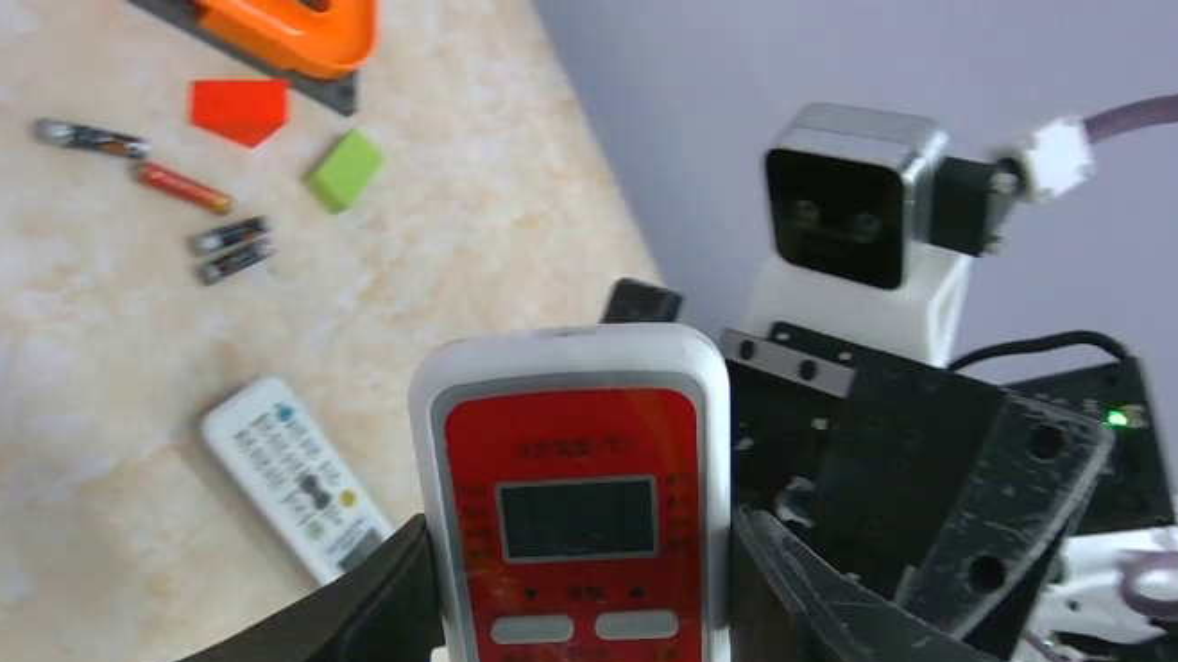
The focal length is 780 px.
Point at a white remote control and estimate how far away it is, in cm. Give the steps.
Position in the image: (262, 437)
Opposite edges: (258, 508), (335, 449)
Size in the image = sqrt((335 - 258)**2 + (508 - 449)**2) = 97 px
Real size ~ 4.8 cm
Depth = focal length * real size / size in the image = 780 * 4.8 / 97 = 38.6 cm
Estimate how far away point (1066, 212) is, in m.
0.617
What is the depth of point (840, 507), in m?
0.195
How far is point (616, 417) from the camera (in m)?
0.129
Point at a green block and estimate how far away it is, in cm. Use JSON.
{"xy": [337, 183], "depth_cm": 43.9}
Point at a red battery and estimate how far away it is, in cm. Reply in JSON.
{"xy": [153, 174], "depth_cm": 36.0}
